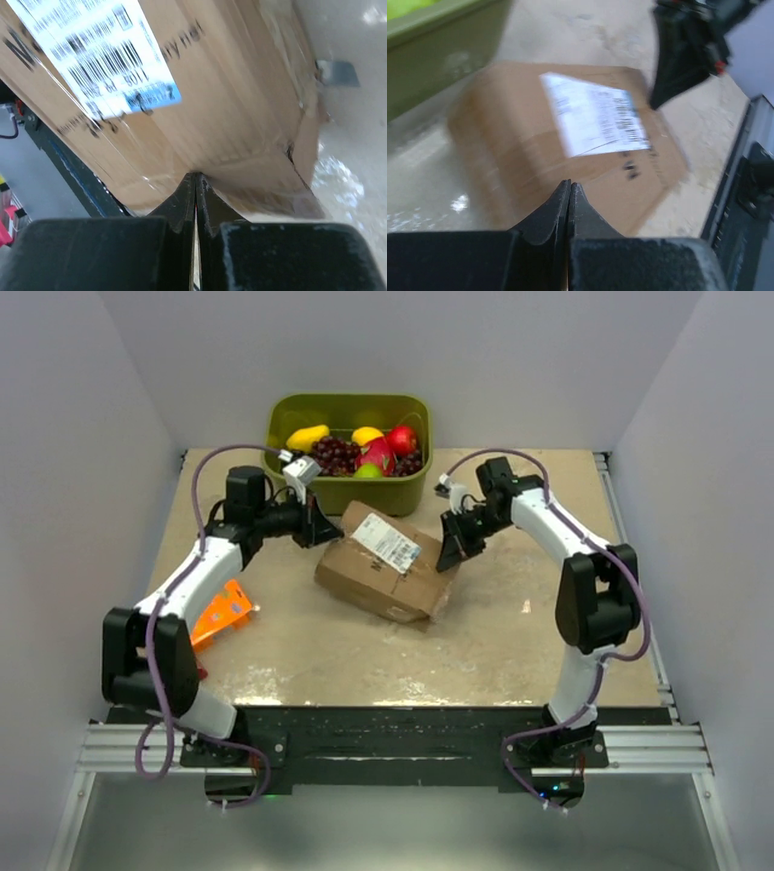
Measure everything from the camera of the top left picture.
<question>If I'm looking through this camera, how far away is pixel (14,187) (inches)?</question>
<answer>Depth: 30.0 inches.</answer>
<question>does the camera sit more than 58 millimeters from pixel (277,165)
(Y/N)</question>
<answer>Y</answer>
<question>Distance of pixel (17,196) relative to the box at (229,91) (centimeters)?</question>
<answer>approx 93.4 centimeters</answer>
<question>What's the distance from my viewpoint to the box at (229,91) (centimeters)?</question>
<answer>About 10.2 centimeters from the camera.</answer>
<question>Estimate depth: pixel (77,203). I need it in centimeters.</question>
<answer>Its depth is about 51.0 centimeters.</answer>
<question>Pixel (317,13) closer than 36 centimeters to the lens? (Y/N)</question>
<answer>Y</answer>
